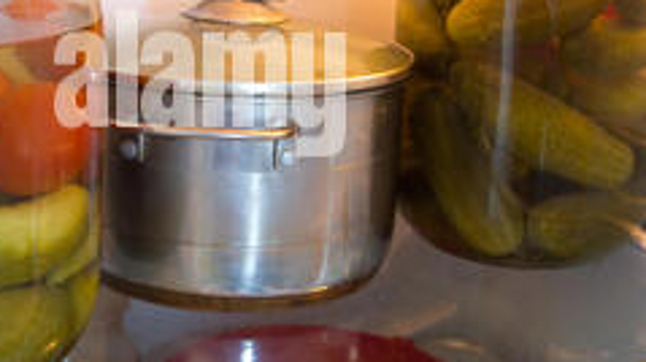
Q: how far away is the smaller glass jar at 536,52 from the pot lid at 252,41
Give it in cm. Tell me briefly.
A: It's about 14.8 centimetres.
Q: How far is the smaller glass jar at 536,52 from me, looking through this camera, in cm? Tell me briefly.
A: Looks like 87.4 centimetres.
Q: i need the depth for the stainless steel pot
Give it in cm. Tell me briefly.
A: It's roughly 81.4 centimetres from the lens.
